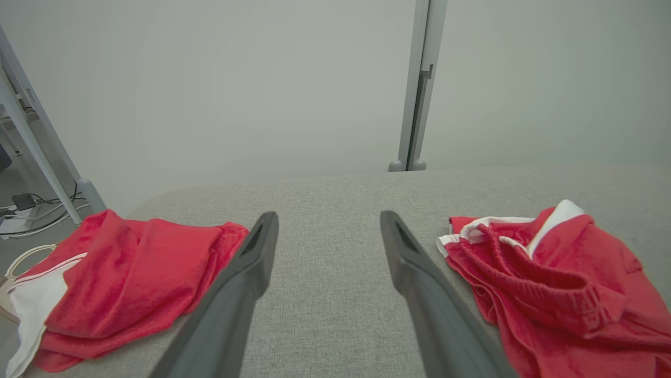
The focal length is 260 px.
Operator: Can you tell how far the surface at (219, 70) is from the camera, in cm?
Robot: around 63.1 cm
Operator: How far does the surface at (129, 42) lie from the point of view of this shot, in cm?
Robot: around 58.2 cm
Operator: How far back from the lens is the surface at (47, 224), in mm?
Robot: around 1009 mm
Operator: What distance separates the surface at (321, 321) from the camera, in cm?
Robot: around 22.0 cm
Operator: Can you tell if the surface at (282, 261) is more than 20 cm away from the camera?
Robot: yes
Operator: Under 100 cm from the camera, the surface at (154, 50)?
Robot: yes
